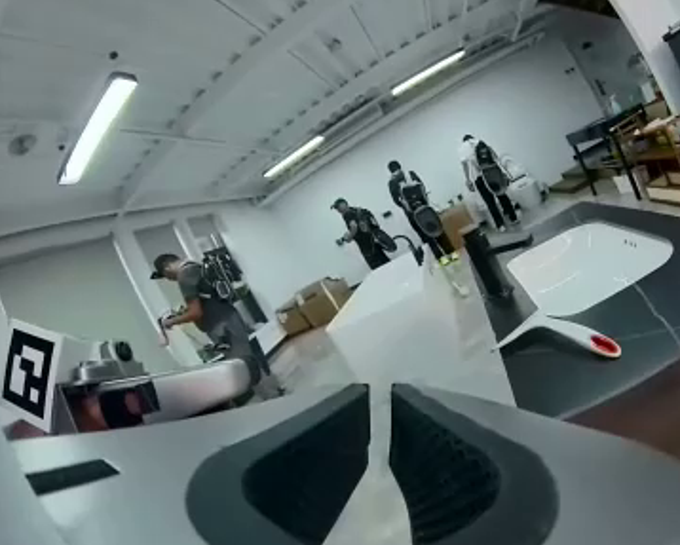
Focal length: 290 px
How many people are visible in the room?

Four people

Estimate how far from the lens the spot at (420, 92) is. [m] Tell me briefly.

Maybe 4.15 m.

what depth is the spot at (517, 192) at
[m] Tell me briefly.

Close to 4.02 m.

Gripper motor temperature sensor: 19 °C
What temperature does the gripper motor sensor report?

The gripper motor sensor reports a temperature of 19 °C.

What's the distance to the spot located at (572, 335) from the camera position? [m] Tell me briefly.

Approximately 0.33 m.

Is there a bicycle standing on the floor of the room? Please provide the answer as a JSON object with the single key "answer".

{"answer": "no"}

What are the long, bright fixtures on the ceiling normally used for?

They are normally used to light the room.

For the spot at (295, 352) and the spot at (196, 103), which is farther from the camera? Answer in a sentence.

The more distant is the spot at (295, 352).

